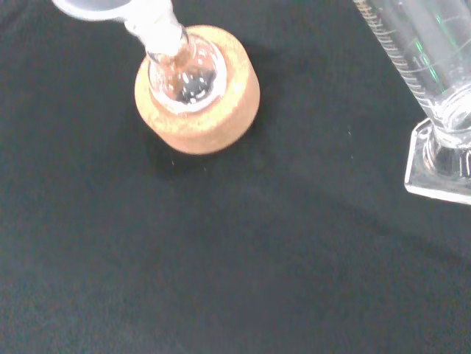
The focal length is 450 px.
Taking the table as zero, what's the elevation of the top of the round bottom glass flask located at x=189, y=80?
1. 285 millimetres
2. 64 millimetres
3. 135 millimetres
2. 64 millimetres

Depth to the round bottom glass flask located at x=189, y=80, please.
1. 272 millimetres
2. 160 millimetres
1. 272 millimetres

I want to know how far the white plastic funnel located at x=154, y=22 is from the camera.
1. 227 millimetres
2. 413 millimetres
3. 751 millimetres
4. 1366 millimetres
1. 227 millimetres

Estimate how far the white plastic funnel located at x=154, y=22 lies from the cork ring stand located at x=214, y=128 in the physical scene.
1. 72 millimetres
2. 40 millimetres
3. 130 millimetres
1. 72 millimetres

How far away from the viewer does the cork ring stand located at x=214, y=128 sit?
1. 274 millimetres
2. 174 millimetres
1. 274 millimetres

